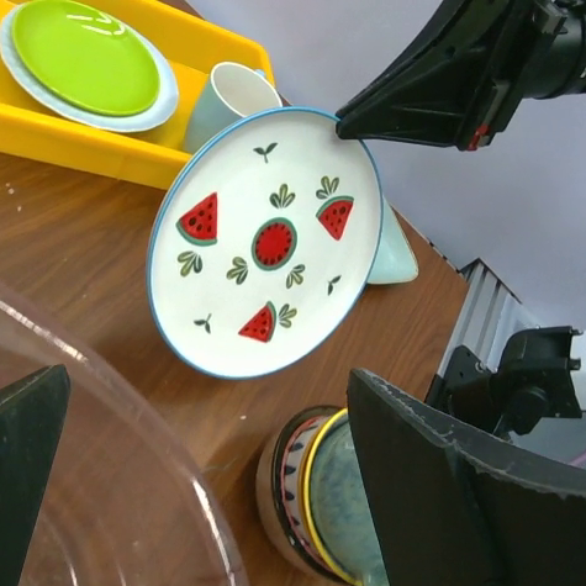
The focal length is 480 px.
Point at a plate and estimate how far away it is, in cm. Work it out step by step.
Position in the image: (267, 235)
Endpoints: (168, 343), (360, 141)
Apparent size = √((360 - 168)² + (343 - 141)²) = 279 px
True size ≈ 20.0 cm
Distance from the camera = focal length · true size / apparent size = 480 · 20.0 / 279 = 34.4 cm
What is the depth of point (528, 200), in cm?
67.1
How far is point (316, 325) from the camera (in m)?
0.408
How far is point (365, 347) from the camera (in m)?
0.549
